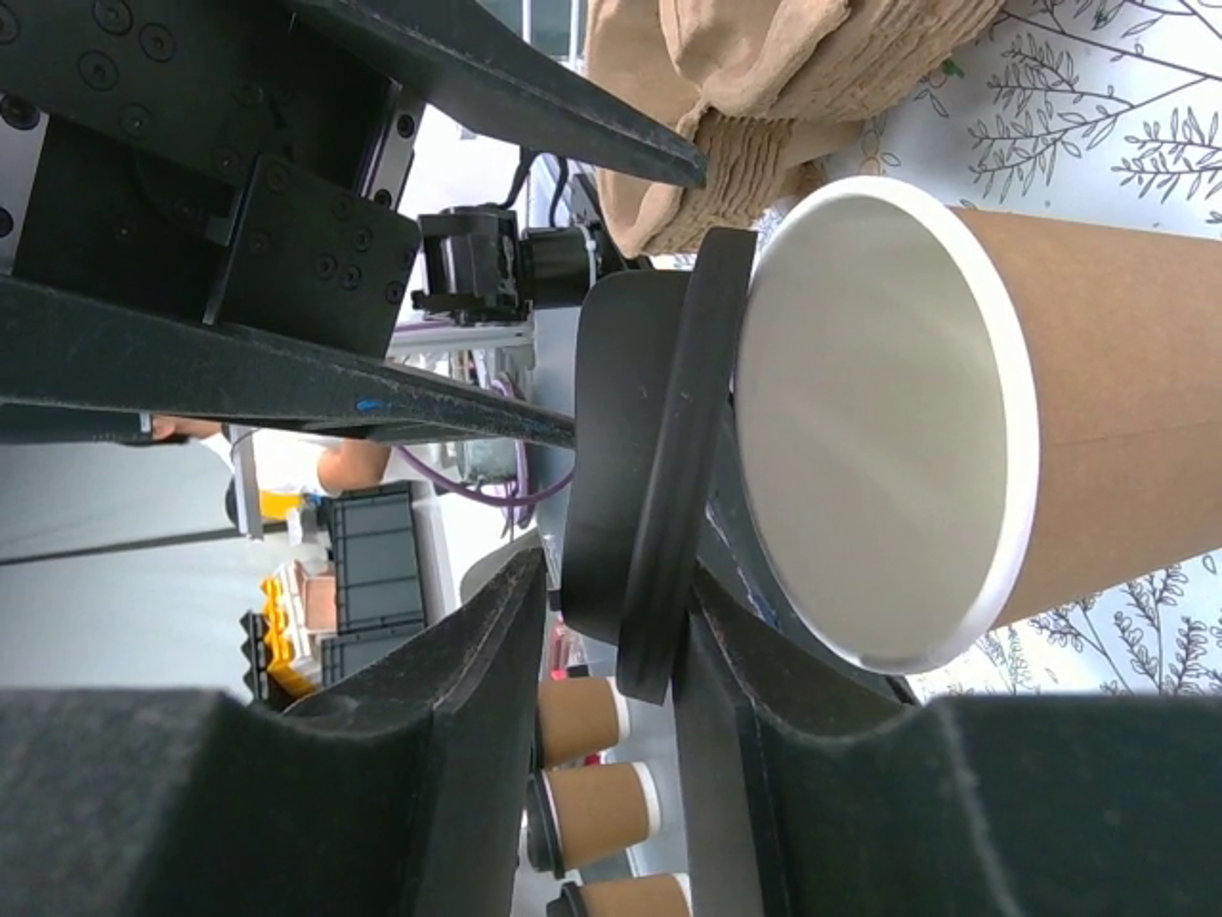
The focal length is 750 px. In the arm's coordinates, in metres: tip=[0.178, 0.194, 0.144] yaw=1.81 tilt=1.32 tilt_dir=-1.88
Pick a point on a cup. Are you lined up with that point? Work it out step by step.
Cup: at (1020, 428)
Going straight down, the gripper lands at: (866, 528)
Offset right in the picture ≈ 0.052 m
Offset up in the picture ≈ 0.039 m
Picture right, in the arm's axes = (cos(yaw), sin(yaw)) = (cos(1.81), sin(1.81)) = (-0.237, 0.972)
Picture up, in the arm's axes = (-sin(yaw), cos(yaw)) = (-0.972, -0.237)
Move = offset right × picture right + offset up × picture up = 0.052 × (-0.237, 0.972) + 0.039 × (-0.972, -0.237) = (-0.050, 0.041) m
New position = tip + move = (0.178, 0.194) + (-0.050, 0.041) = (0.128, 0.235) m
Length of the move = √((-0.050)² + 0.041²) = 0.065 m
Lined up (within 0.02 m)? 0.065 ≥ 0.02, so no
